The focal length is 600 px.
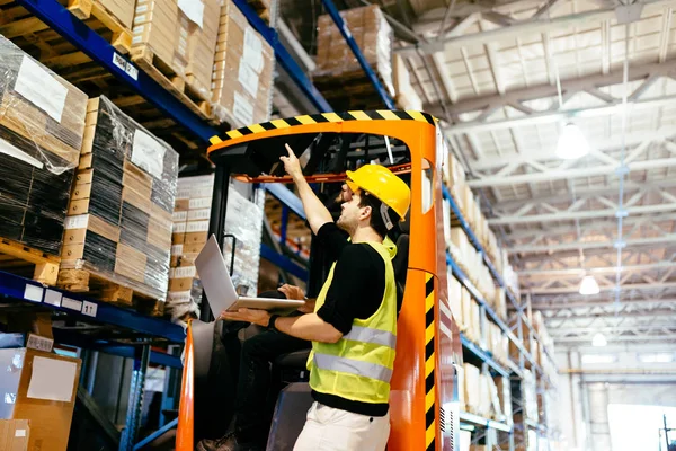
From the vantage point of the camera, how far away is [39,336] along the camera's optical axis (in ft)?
10.8

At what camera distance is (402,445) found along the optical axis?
93.4 inches

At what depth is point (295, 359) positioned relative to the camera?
111 inches

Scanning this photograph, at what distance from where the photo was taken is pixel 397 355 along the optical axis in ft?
8.16

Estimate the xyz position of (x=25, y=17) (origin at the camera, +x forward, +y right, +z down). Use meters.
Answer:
(3.54, -1.85, -1.23)

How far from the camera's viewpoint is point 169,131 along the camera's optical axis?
15.3ft

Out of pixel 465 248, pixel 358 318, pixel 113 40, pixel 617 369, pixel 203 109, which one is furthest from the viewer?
pixel 617 369

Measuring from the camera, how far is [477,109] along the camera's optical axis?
1102cm

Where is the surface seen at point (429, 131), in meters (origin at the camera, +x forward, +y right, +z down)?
(2.90, 0.45, -0.46)

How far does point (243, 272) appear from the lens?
4.64 meters

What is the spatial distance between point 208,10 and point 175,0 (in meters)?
0.47

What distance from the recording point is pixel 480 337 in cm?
999

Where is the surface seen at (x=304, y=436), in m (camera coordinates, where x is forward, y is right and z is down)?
(2.17, -0.12, 0.76)

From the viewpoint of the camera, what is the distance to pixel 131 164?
3625 mm

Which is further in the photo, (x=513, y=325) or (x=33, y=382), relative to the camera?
(x=513, y=325)

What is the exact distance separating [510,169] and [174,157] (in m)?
9.46

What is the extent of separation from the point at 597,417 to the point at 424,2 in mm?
23866

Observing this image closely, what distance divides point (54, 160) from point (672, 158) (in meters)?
11.1

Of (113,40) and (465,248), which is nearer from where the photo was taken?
(113,40)

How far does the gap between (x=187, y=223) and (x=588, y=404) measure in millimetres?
27192

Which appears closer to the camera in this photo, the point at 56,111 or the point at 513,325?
the point at 56,111

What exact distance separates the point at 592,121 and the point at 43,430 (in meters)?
11.1

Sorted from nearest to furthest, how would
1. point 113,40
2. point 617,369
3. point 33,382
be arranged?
point 33,382, point 113,40, point 617,369
